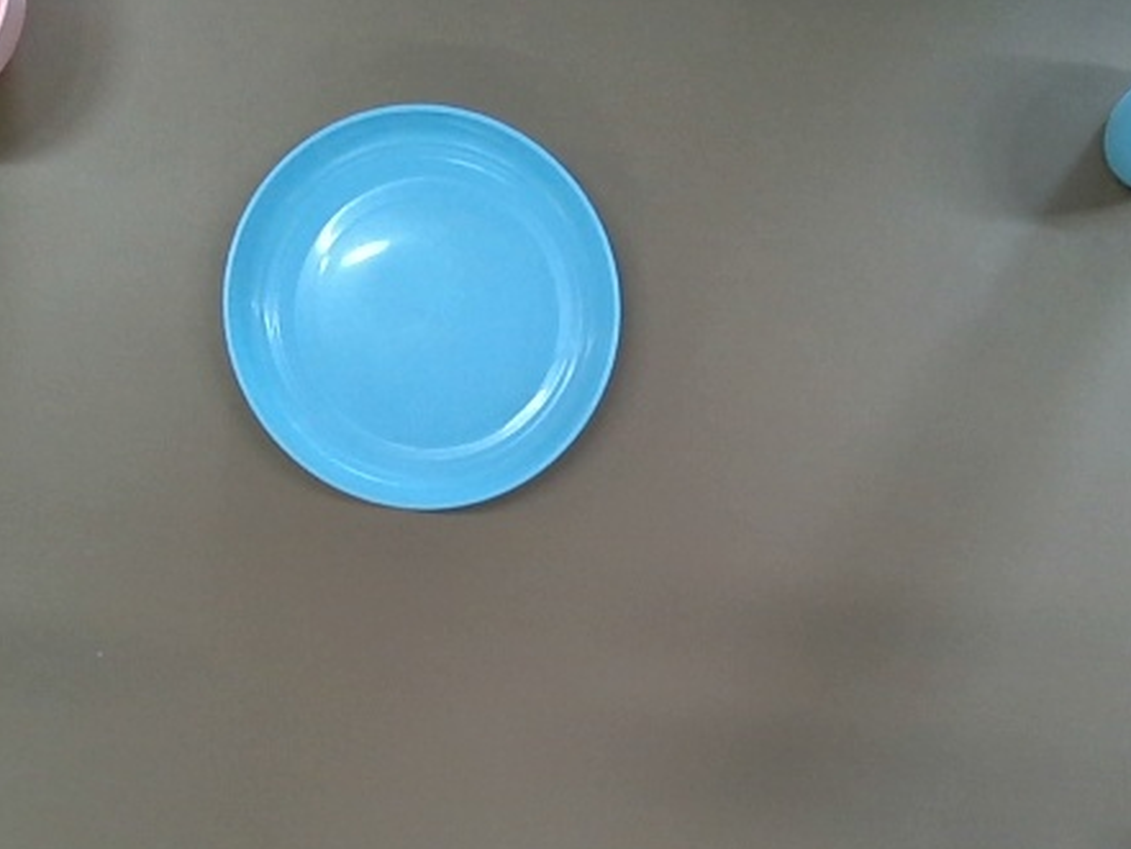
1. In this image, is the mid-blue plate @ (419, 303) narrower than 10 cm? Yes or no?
No.
